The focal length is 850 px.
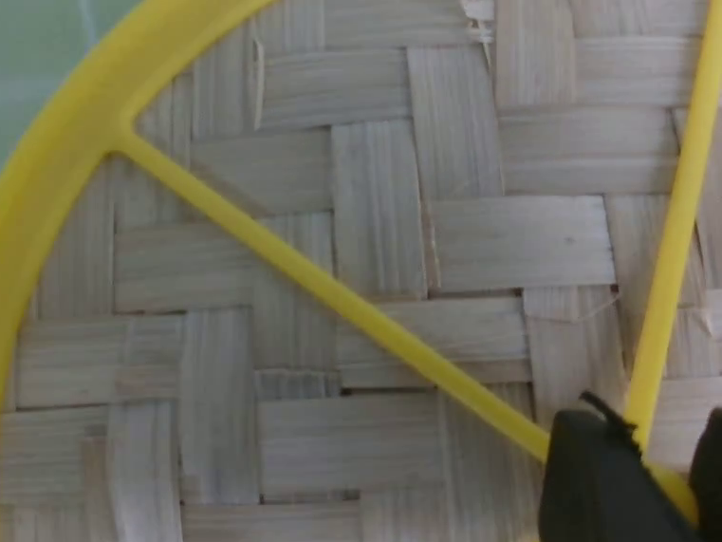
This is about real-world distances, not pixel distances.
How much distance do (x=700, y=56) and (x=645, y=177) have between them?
0.077 feet

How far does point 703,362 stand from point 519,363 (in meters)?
0.027

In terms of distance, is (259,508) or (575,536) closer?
(575,536)

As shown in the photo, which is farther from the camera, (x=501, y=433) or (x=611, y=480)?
(x=501, y=433)

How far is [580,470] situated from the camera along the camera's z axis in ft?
0.335

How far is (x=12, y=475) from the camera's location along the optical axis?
13.1 centimetres

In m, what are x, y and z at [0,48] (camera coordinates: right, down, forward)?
(-0.129, -0.080, 0.301)

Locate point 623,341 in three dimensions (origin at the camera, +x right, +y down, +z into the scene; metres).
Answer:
(0.039, 0.011, 0.132)

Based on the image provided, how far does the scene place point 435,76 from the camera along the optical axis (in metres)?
0.138

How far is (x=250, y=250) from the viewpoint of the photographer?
135 mm

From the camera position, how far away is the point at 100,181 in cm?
13.7

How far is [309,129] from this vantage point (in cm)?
13.7

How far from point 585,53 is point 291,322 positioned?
0.064 metres

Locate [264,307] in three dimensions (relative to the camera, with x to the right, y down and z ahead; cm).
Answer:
(-1.5, 0.6, 13.4)

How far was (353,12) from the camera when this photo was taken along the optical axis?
0.461 feet

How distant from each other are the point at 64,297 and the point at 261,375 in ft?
0.112

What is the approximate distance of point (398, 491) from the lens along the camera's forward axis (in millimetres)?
130

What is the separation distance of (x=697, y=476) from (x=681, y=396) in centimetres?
2.1

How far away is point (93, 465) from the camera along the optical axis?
130 mm
